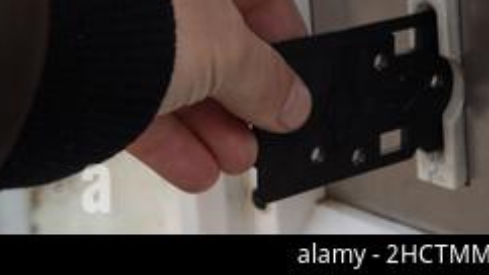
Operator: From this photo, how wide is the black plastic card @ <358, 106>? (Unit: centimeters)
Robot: Probably around 6.3 cm.
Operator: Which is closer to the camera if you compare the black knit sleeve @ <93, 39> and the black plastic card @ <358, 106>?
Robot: The black knit sleeve.
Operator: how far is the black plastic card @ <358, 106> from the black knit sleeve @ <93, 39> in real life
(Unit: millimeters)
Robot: Around 162 mm, point to point.
